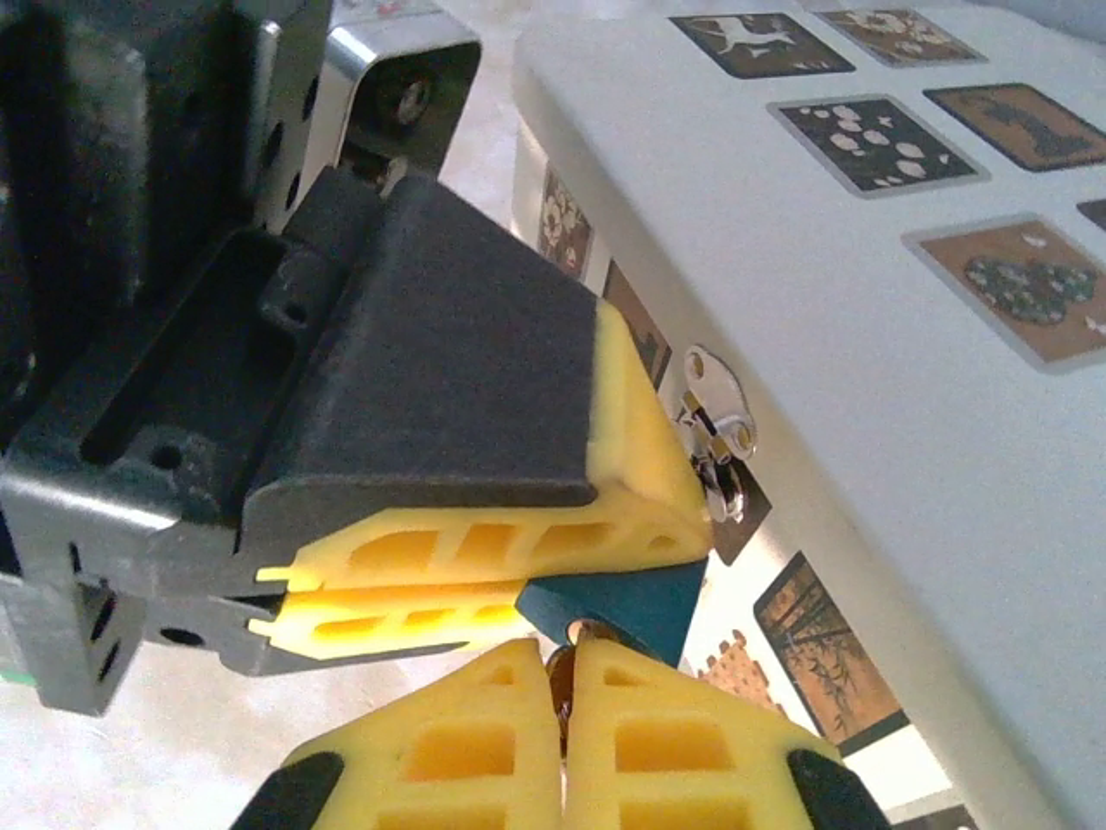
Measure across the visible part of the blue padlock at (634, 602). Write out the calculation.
Actual size: about 2.5 cm
Endpoints: (528, 583), (694, 613)
Apparent size = sqrt((694 - 528)^2 + (613 - 583)^2) = 169 px
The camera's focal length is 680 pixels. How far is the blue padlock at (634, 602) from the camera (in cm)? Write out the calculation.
Distance from the camera = focal length * actual size / apparent size = 680 * 2.5 / 169 = 10.1 cm
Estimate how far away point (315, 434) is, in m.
0.065
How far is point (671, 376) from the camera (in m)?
0.144
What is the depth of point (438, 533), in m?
0.079
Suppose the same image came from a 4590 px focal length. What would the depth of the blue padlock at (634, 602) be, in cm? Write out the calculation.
Distance from the camera = focal length * actual size / apparent size = 4590 * 2.5 / 169 = 67.9 cm
